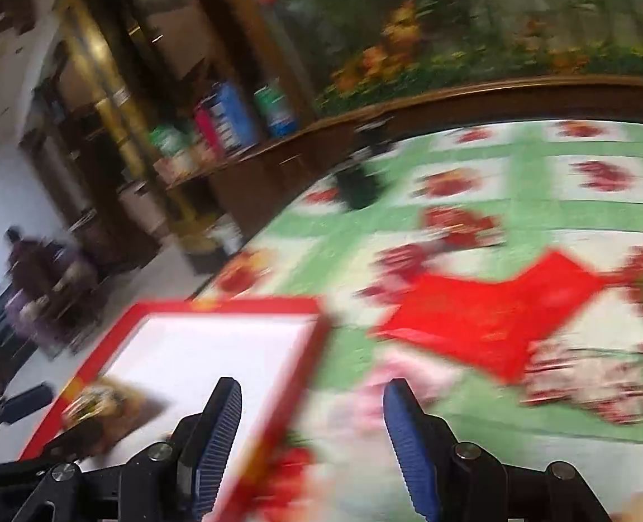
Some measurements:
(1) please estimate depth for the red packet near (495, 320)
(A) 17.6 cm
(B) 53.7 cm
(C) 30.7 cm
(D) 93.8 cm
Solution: A
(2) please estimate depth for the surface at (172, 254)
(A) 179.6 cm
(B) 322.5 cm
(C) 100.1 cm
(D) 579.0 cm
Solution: B
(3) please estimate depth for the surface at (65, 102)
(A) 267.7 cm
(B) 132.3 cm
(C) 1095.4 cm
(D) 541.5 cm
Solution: A
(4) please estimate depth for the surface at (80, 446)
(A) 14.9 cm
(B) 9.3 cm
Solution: A
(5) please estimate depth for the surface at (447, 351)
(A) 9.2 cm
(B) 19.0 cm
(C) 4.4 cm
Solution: B
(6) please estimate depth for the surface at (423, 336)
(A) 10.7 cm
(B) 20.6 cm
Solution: B
